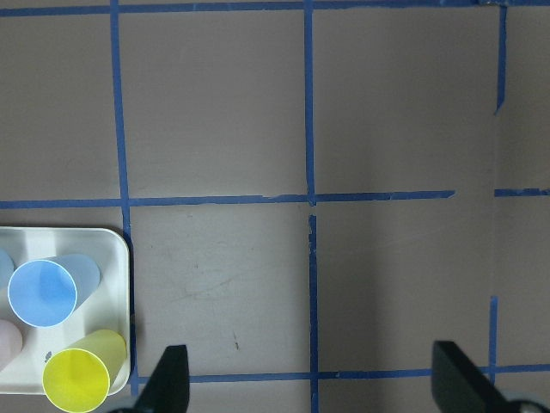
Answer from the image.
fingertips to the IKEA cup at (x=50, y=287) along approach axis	12 in.
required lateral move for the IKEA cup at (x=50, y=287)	Left.
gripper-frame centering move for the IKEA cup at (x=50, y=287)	Left by 11 in / down by 3 in.
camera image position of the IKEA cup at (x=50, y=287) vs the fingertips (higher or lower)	Higher.
